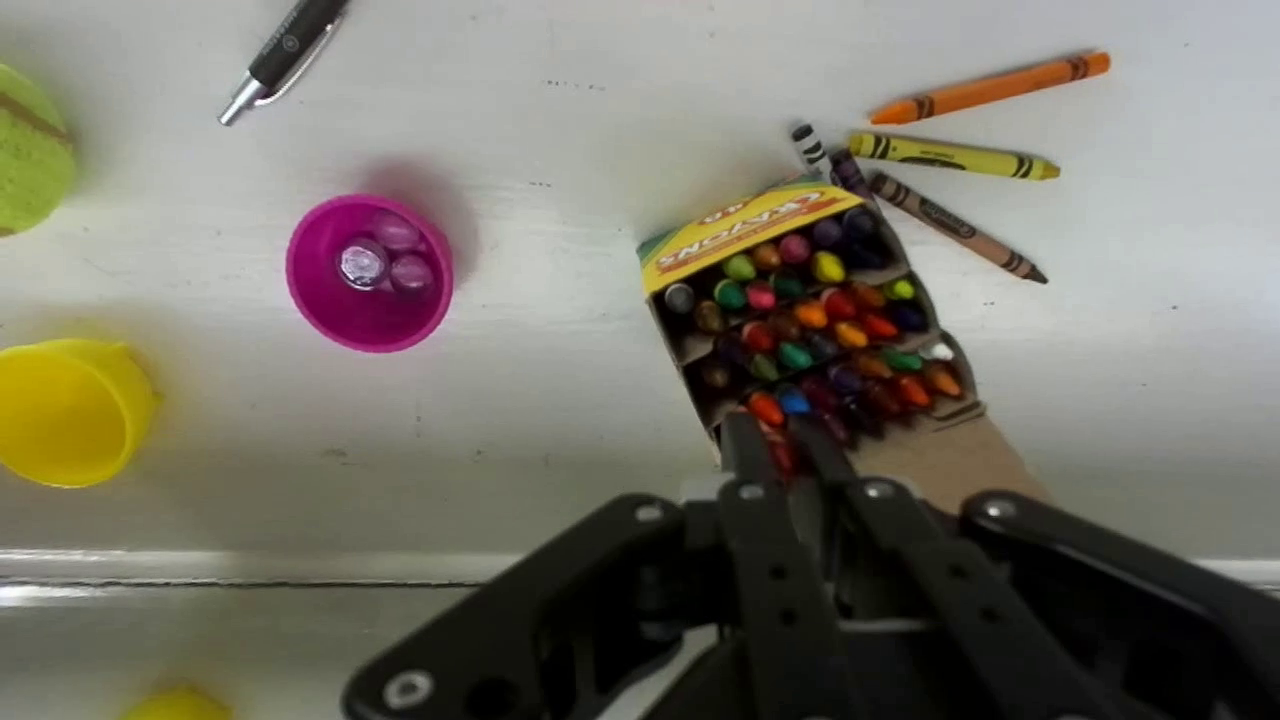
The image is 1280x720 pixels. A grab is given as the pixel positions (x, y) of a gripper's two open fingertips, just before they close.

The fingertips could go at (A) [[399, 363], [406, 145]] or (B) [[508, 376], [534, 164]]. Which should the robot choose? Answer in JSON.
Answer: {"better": "A", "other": "misses"}

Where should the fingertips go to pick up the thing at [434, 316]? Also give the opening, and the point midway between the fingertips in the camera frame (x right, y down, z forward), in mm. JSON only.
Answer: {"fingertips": [[307, 178], [464, 330]], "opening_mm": 82, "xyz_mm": [-102, -43, 292]}

